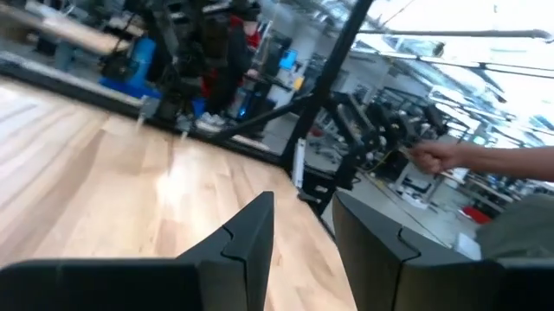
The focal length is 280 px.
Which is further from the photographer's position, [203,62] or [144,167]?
[203,62]

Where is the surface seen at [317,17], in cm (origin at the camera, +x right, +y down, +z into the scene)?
(55.4, -205.2, 405.3)

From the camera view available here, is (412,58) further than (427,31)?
Yes

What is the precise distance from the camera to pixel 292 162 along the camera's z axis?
83.4 centimetres

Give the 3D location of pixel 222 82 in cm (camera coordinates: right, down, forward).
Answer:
(-67.3, -91.4, 335.6)

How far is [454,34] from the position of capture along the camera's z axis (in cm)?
325.0

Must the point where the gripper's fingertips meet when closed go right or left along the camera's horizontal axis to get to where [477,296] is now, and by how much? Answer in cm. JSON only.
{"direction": "right", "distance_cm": 1.7}

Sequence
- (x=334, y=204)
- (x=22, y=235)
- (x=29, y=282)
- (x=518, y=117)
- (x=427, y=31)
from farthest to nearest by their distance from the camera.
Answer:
(x=518, y=117)
(x=427, y=31)
(x=22, y=235)
(x=334, y=204)
(x=29, y=282)

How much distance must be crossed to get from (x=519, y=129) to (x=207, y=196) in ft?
16.673

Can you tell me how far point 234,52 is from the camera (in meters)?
3.275

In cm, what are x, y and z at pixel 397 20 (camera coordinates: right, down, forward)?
(154.0, -180.0, 360.9)

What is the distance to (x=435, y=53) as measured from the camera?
4.025m

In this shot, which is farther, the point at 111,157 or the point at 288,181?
the point at 288,181

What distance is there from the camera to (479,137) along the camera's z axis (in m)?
4.289

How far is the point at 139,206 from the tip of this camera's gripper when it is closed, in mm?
355

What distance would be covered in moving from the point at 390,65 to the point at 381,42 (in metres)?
0.400

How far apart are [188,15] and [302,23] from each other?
397.0 cm

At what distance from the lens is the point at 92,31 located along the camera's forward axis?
5.941 feet

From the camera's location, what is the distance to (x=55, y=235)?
11.42 inches

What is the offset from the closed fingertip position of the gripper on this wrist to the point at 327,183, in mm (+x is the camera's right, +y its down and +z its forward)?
(147, 62, 802)

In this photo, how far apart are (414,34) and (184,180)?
3.925m

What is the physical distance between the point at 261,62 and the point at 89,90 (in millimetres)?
3106

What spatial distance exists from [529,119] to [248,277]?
5291mm

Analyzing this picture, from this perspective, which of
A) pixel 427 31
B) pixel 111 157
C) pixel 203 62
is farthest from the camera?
pixel 427 31

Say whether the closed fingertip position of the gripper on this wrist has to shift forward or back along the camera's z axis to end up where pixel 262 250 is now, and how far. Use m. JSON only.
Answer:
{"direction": "back", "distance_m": 0.031}

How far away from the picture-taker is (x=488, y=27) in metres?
2.934

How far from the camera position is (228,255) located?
60 mm
